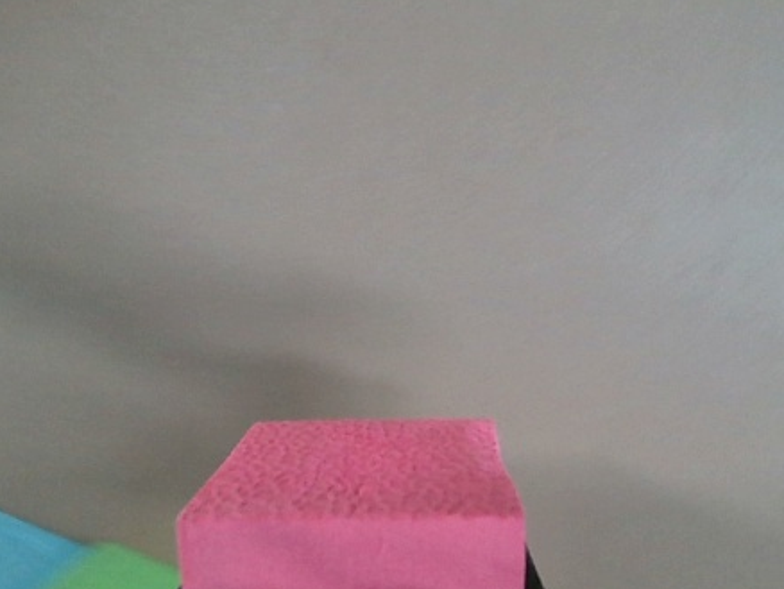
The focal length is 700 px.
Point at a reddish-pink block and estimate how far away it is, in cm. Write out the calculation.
Position in the image: (353, 550)
Opposite edges: (183, 574), (523, 574)
Size in the image = 523 - 183 = 340 px
Physical size ~ 5.8 cm
Distance from the camera = focal length * physical size / size in the image = 700 * 5.8 / 340 = 11.9 cm
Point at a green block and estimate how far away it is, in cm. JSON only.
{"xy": [115, 577], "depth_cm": 27.2}
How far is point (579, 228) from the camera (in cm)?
26.5
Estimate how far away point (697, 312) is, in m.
0.262
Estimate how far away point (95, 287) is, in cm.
28.7
